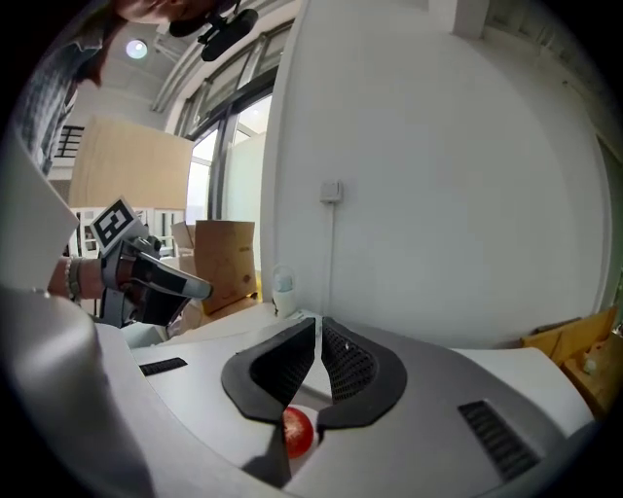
Prompt: Can you tell how far the point at (349, 254) is from the camera, in cm? A rough figure will do. Number only.
Response: 56

Prompt: Of the point at (230, 143) and the point at (192, 329), which one is farther from the camera?
Response: point at (230, 143)

Prompt: camera to the point at (331, 184) distance pls
Use cm. A rough figure will do. Number only.
Response: 55

Prompt: How far into the scene is the point at (278, 307), counting from the camera, in cm? A rough figure will do. Number only.
Response: 48

Prompt: Could you estimate how far the point at (245, 239) is from the camera, in cm? A rough figure will do. Number only.
Response: 77

Prompt: the depth at the point at (252, 279), in cm? A rough figure will do. Number only.
Response: 83

